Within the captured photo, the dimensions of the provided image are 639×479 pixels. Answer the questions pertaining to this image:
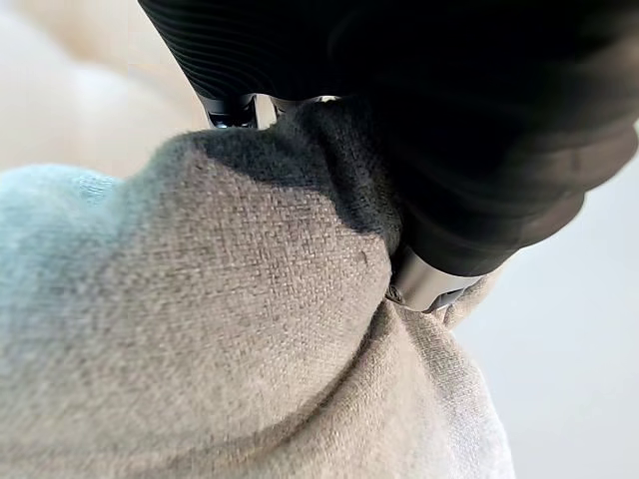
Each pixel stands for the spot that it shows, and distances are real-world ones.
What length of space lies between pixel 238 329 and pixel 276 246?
0.73 inches

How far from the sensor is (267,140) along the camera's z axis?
0.06 meters

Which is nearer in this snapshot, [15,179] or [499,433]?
[15,179]

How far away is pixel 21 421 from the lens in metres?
0.05

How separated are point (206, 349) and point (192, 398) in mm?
10

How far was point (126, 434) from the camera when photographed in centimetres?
6.0

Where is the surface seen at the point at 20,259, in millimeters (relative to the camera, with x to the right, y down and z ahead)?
(-53, 0, 53)

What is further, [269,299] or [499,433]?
[499,433]

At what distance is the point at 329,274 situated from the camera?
0.206 ft

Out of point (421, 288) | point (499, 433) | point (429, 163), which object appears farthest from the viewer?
point (499, 433)

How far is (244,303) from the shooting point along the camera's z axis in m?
0.06

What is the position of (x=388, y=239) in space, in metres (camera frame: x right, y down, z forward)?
(0.013, -0.004, 0.066)

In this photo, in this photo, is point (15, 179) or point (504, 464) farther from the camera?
point (504, 464)

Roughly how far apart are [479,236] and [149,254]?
6.1 cm

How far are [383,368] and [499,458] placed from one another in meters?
0.06

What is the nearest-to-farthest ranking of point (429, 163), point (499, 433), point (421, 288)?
point (429, 163), point (421, 288), point (499, 433)

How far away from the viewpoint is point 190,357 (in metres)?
0.06

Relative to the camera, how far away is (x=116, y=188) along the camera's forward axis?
6.2 centimetres

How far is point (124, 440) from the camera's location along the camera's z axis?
6.0 centimetres

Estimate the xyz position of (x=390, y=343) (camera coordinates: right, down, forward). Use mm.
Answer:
(17, 24, 86)

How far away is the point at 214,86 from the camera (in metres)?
0.08

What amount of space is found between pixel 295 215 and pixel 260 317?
0.074ft

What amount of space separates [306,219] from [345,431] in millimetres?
48
